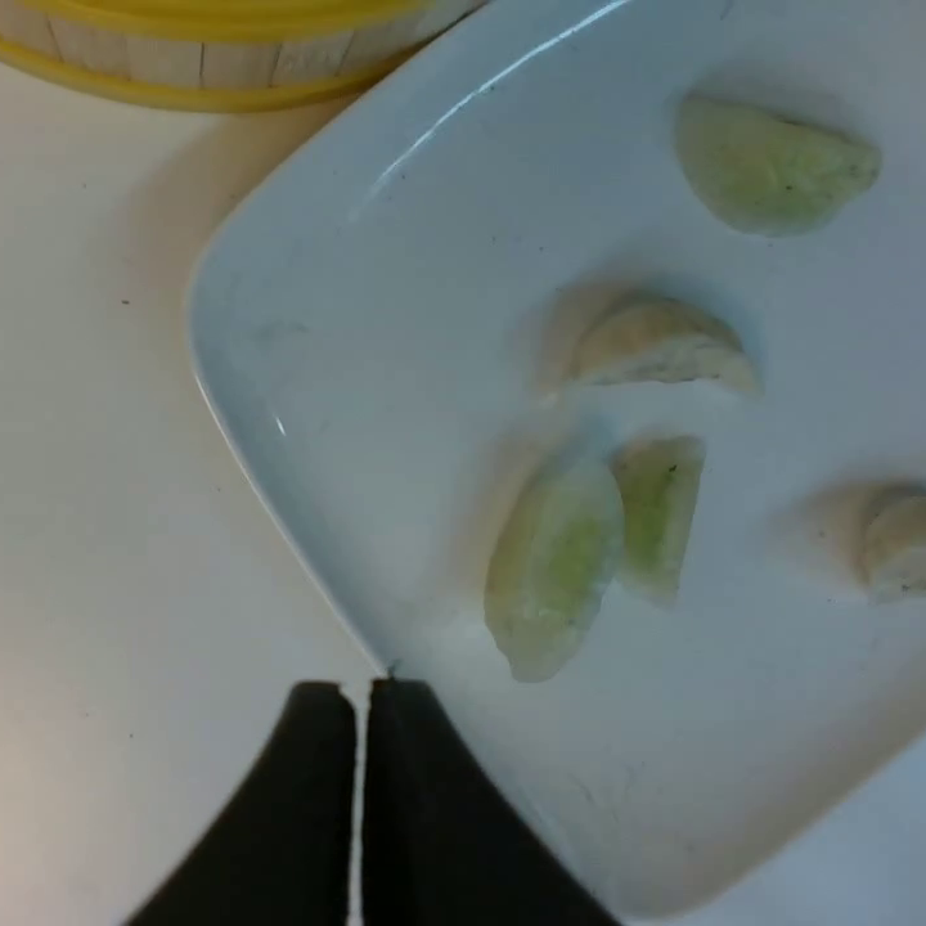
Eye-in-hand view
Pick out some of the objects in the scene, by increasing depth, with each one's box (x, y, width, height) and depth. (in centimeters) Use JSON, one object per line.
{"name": "banana slice", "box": [485, 451, 139, 231], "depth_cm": 31.1}
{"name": "banana slice", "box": [572, 297, 188, 98], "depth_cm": 31.2}
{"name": "banana slice", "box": [675, 96, 206, 141], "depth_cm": 32.1}
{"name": "banana slice", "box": [613, 437, 92, 170], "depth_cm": 32.3}

